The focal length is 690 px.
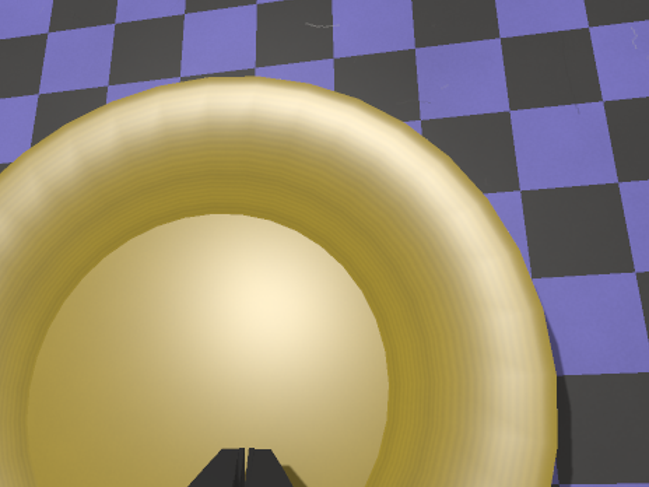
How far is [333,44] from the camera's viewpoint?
20.8 cm

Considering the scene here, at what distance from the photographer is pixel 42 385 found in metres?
0.180

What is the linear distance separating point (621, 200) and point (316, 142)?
79 millimetres

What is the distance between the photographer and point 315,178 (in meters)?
0.181

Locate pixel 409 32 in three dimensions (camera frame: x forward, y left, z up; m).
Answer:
(0.205, -0.025, 0.062)

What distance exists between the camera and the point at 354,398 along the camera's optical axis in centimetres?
16.6

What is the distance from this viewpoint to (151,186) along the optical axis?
0.190m

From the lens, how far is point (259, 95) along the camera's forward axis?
0.615 ft

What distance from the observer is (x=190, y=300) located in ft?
0.596

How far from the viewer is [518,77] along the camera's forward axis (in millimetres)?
194

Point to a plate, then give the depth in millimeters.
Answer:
(213, 336), 177 millimeters

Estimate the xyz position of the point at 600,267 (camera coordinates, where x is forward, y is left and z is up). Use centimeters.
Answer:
(17.1, -6.8, -0.6)
